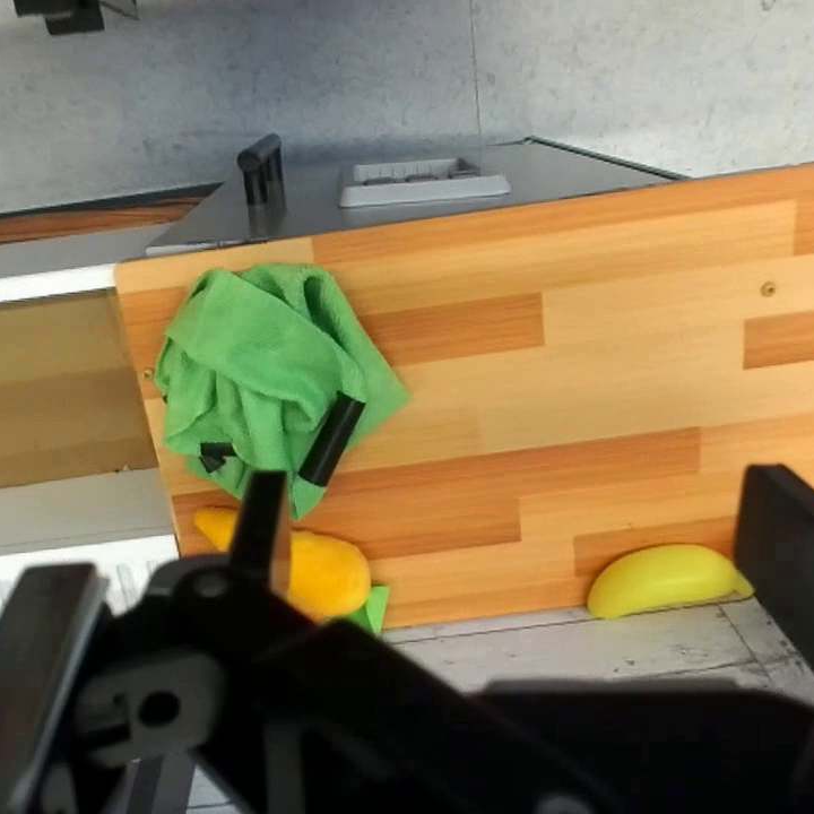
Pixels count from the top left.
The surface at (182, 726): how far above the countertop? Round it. 35 centimetres.
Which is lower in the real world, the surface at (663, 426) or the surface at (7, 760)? The surface at (663, 426).
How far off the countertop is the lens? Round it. 43 centimetres.
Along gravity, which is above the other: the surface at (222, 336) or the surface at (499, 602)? The surface at (222, 336).
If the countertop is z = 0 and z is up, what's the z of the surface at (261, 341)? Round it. 4 centimetres.
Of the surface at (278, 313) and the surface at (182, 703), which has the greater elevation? The surface at (182, 703).
